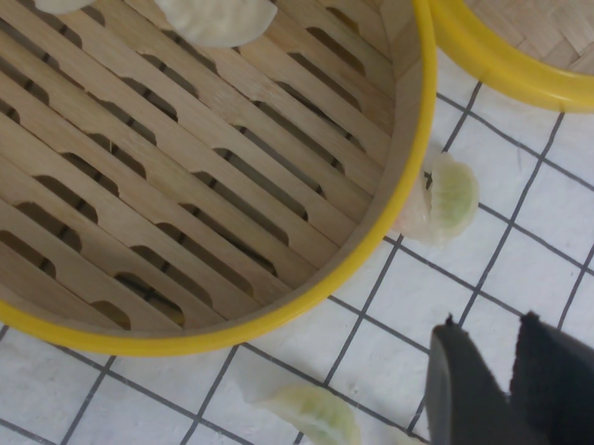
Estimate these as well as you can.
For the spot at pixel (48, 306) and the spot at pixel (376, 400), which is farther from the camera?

the spot at pixel (376, 400)

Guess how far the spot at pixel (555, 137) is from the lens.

approximately 305 millimeters

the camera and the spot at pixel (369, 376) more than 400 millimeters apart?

no

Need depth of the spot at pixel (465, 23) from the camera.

approximately 280 millimeters

